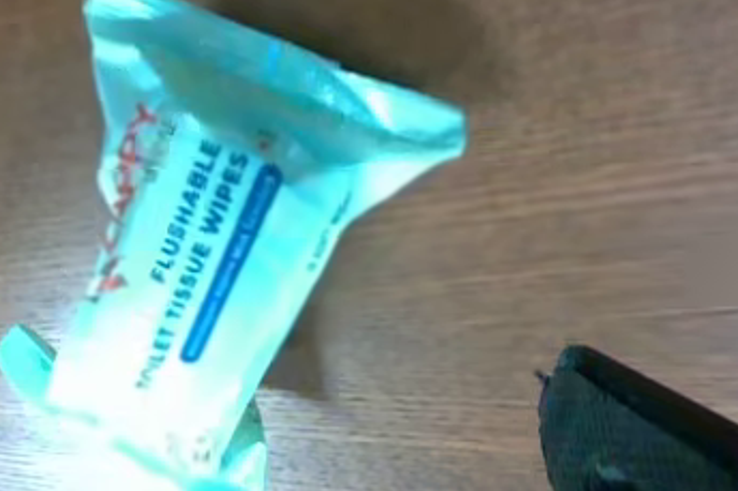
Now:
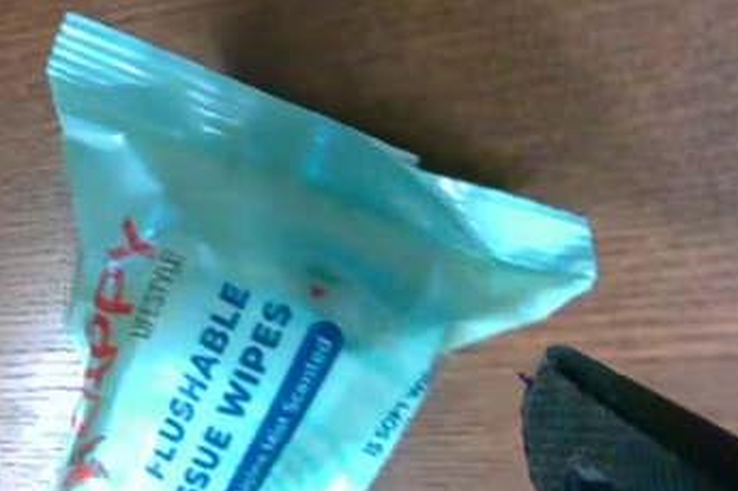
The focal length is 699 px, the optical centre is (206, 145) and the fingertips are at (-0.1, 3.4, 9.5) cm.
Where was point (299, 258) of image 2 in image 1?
[253, 124]
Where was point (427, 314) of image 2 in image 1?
[340, 164]
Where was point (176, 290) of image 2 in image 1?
[172, 146]
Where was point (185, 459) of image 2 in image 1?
[180, 267]
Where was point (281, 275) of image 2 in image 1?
[241, 135]
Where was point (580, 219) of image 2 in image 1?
[456, 109]
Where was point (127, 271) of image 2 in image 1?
[140, 134]
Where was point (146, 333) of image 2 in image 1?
[153, 177]
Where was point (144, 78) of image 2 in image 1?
[152, 13]
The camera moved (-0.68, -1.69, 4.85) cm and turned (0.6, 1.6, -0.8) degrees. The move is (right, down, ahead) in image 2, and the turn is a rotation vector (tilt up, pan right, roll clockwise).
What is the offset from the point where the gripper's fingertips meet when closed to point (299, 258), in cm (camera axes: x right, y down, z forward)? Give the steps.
Same point in image 1: (253, 124)
Lens distortion: small
With the camera's turn undone = (253, 124) rotated by (-0.6, -1.6, 0.8) degrees = (234, 132)
Parallax in y = 132 − 258 = -126 px
Pixels from centre = 132 − 145 = -13 px
Depth = (focal length × move down − pixels from centre × move ahead) / parallax = (699 × (-1.69) − (-13) × 4.85) / (-126) = (-1181.31 − (-63.05)) / (-126) = -1118.26 / (-126) = 8.9 cm
Right of the camera = (x − centre x) × depth / focal length = (299 − 206) × 8.9 / 699 = 1.2 cm
Down from the camera = (y − centre y) × depth / focal length = (258 − 145) × 8.9 / 699 = 1.4 cm
Offset = (right, down, depth) − fingertips = (1.2, 1.4, 8.9) − (-0.1, 3.4, 9.5) = (1.3, -2.0, -0.6) cm
If I closed now, would that point be between the fingertips? no
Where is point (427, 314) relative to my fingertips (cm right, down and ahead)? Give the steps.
Same point in image 1: (340, 164)
Lens distortion: small
With the camera's turn undone = (340, 164) rotated by (-0.6, -1.6, 0.8) degrees = (320, 173)
Parallax in y = 173 − 314 = -141 px
Pixels from centre = 173 − 145 = 28 px
Depth = (focal length × move down − pixels from centre × move ahead) / parallax = (699 × (-1.69) − 28 × 4.85) / (-141) = (-1181.31 − 135.8) / (-141) = -1317.11 / (-141) = 9.3 cm
Right of the camera = (x − centre x) × depth / focal length = (427 − 206) × 9.3 / 699 = 2.9 cm
Down from the camera = (y − centre y) × depth / focal length = (314 − 145) × 9.3 / 699 = 2.2 cm
Offset = (right, down, depth) − fingertips = (2.9, 2.2, 9.3) − (-0.1, 3.4, 9.5) = (3.0, -1.2, -0.2) cm
If I closed now, would that point be between the fingertips? maybe
